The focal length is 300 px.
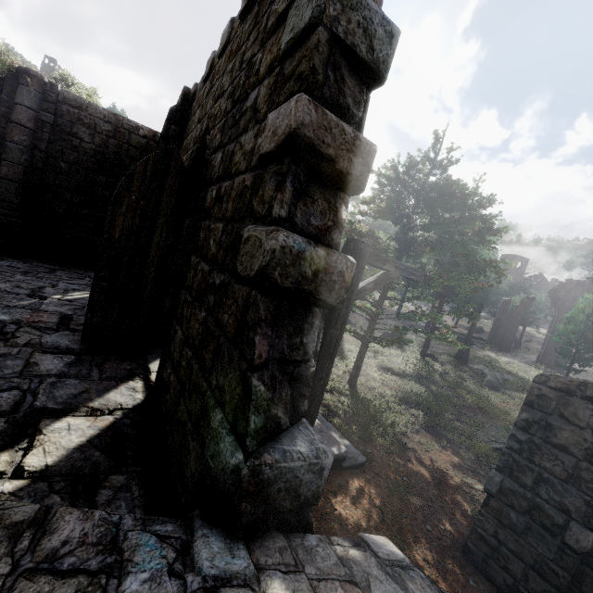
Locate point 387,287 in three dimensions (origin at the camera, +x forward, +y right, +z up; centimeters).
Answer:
(1162, 358, 34)

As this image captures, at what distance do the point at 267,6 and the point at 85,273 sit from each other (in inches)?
416

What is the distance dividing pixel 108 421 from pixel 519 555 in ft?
22.2

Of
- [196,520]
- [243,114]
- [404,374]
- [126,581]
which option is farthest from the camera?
[404,374]

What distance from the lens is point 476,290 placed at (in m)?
19.0

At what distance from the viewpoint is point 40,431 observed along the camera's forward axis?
316 cm

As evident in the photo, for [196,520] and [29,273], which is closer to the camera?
[196,520]

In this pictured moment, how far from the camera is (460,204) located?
10.6 meters

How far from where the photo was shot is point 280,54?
2.53m

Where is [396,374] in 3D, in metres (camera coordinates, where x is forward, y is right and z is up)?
(15.26, 5.13, -4.03)

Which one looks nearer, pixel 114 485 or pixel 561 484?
pixel 114 485

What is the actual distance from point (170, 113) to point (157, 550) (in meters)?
9.24

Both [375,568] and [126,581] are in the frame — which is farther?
[375,568]

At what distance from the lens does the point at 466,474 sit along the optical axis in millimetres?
8195

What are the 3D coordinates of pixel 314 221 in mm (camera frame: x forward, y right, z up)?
(2297, 140, 578)

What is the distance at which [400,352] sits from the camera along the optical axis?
20438mm

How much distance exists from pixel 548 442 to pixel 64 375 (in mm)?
7666

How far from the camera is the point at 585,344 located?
70.5 ft

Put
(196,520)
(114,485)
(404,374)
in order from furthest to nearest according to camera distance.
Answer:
(404,374)
(114,485)
(196,520)

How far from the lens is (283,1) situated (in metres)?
2.73

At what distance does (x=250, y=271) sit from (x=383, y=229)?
40.6 meters

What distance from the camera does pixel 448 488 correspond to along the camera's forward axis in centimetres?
738

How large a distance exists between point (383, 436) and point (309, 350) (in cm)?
778
